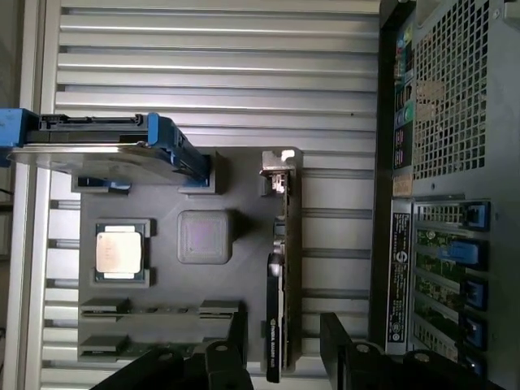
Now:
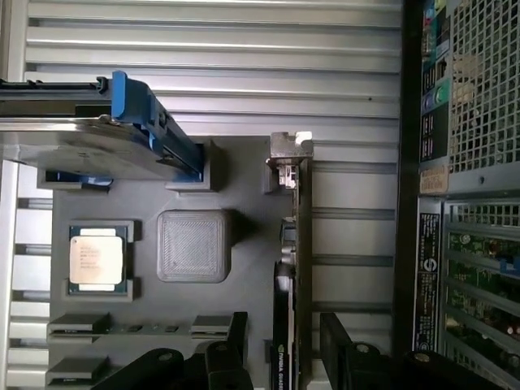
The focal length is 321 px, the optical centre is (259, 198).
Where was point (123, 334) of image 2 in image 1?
[141, 314]
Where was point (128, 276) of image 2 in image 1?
[145, 266]
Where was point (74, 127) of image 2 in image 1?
[116, 150]
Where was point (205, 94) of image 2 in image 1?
[211, 111]
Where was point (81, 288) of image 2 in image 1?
[106, 276]
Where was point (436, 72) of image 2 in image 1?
[405, 94]
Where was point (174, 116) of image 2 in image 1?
[183, 129]
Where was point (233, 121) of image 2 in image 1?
[234, 134]
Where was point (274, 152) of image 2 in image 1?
[265, 166]
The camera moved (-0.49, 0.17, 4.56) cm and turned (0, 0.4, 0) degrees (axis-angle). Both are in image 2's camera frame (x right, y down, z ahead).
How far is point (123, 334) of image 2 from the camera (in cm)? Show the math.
Match in image 1: (141, 314)
Lens distortion: small
With the camera's turn undone = (141, 314) rotated by (0, -0.4, 0) degrees = (138, 314)
Parallax in y = 314 − 334 = -20 px
Pixels from centre = 314 − 198 = 116 px
Depth = (focal length × move down − pixels from centre × move ahead) / parallax = (321 × 0.17 − 116 × 4.56) / (-20) = (54.57 − 528.96) / (-20) = -474.39 / (-20) = 23.7 cm
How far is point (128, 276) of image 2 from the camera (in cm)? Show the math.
Match in image 1: (145, 266)
Lens distortion: small
With the camera's turn undone = (145, 266) rotated by (0, -0.4, 0) degrees = (142, 266)
Parallax in x = 142 − 128 = 14 px
Pixels from centre = 142 − 259 = -117 px
Depth = (focal length × move right − pixels from centre × move ahead) / parallax = (321 × (-0.49) − (-117) × 4.56) / 14 = (-157.29 − (-533.52)) / 14 = 376.23 / 14 = 26.9 cm
